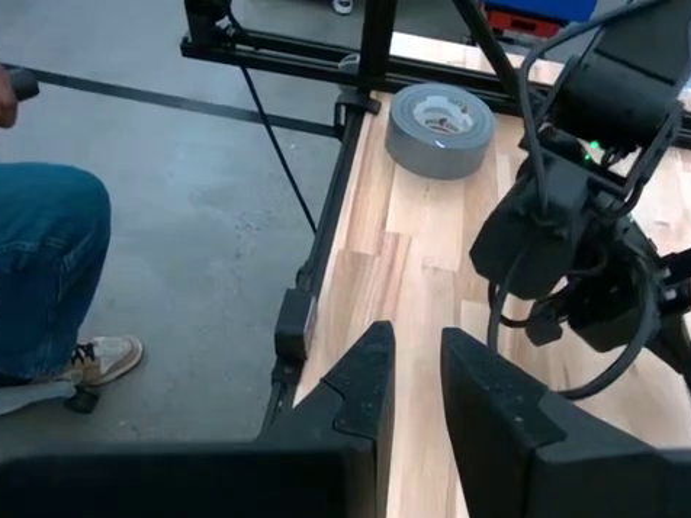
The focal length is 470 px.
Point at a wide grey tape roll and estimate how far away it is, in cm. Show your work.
Location: (442, 121)
Endpoints: (389, 124), (491, 139)
Span in the image = √((491 − 389)² + (139 − 124)²) = 103 px
True span ≈ 12.6 cm
Depth = focal length × true span ÷ span in the image = 470 × 12.6 ÷ 103 = 57.5 cm
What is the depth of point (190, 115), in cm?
180.5
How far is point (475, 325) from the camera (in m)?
0.47
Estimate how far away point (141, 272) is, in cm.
135.4
